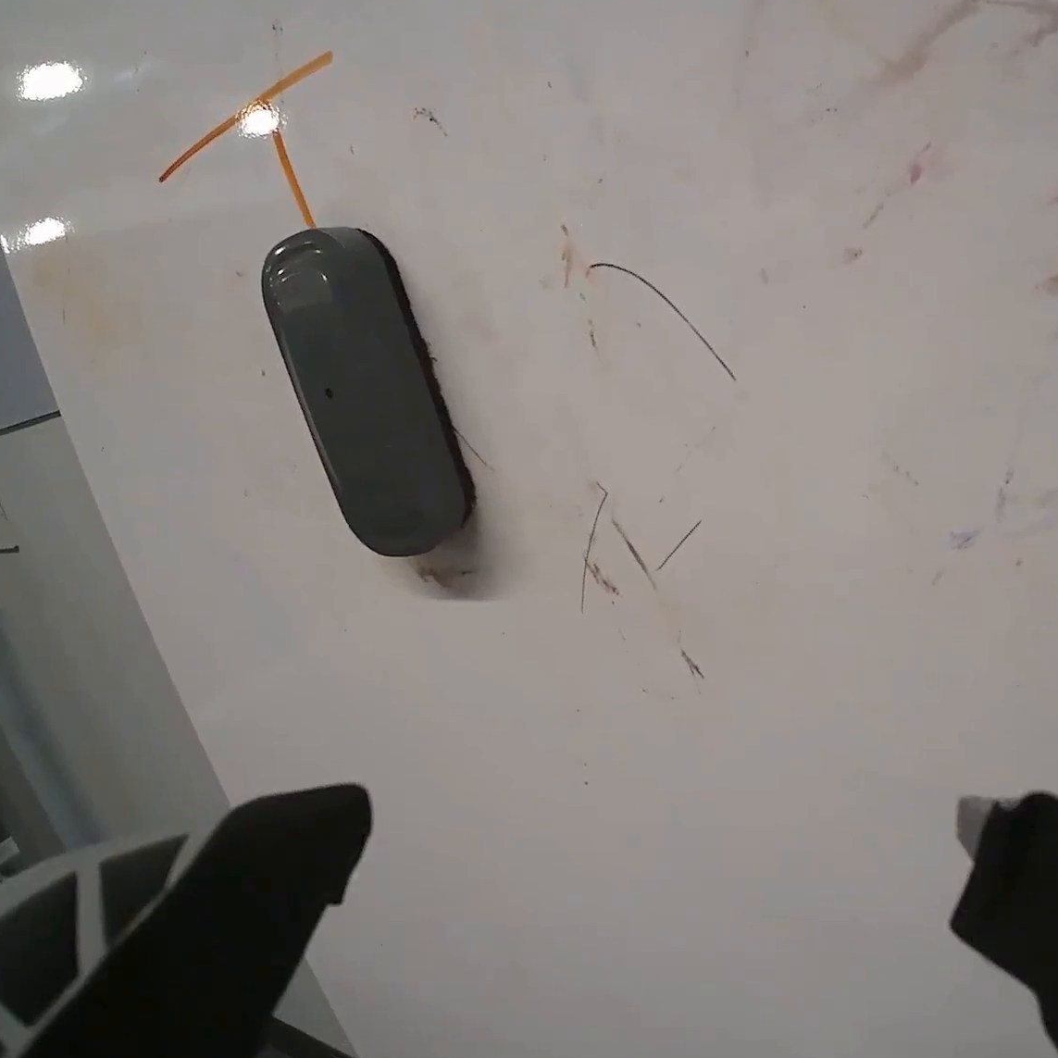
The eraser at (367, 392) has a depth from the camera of 32.2 cm.
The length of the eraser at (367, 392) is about 12.4 cm.
